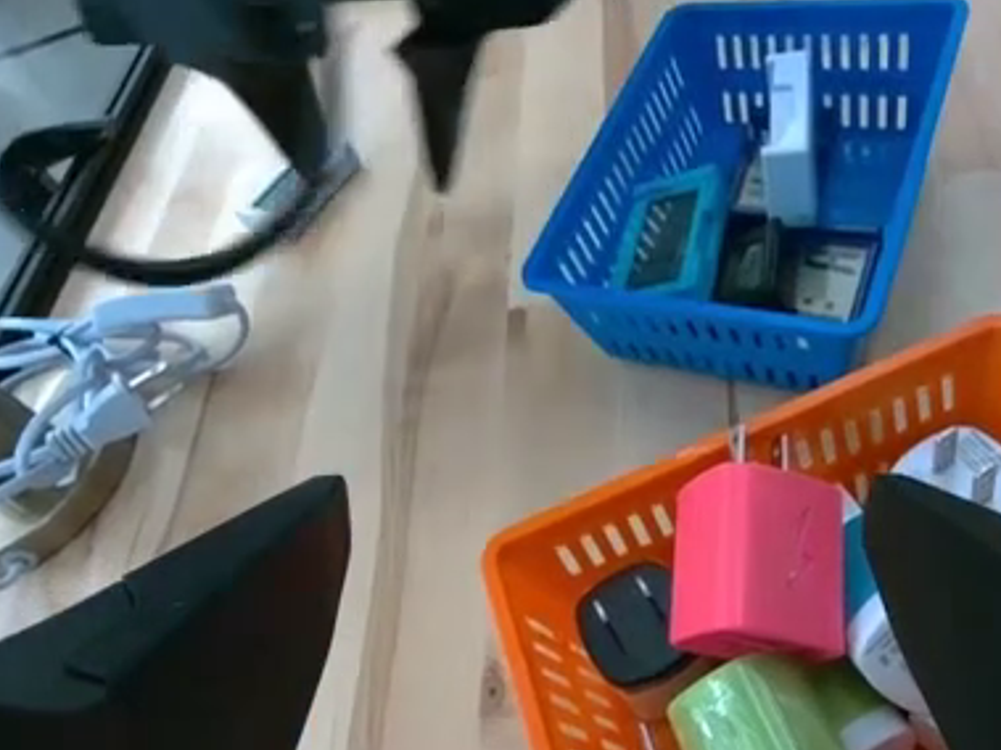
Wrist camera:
Query: In this photo, which way must the white bar travel vertically to reach the pink-red cube at pixel (756, 566): up or down?
Result: Down
Query: The pink-red cube at pixel (756, 566) is fixed. To meet it, should the teal block at pixel (669, 241) go farther from the camera or closer to the camera? Reply with one of those two words.
Result: Closer
Query: Moving the teal block at pixel (669, 241) so it sits at the lime-green ribbed cylinder: farther from the camera, or closer to the camera?
Result: Closer
Query: Looking at the lime-green ribbed cylinder, would the white bar have to come closer to the camera or go farther from it to end up there?
Result: Closer
Query: Given a maximum jaw aperture of 3 in, is the pink-red cube at pixel (756, 566) narrow enough to be grasped between the jaws?
Result: Yes
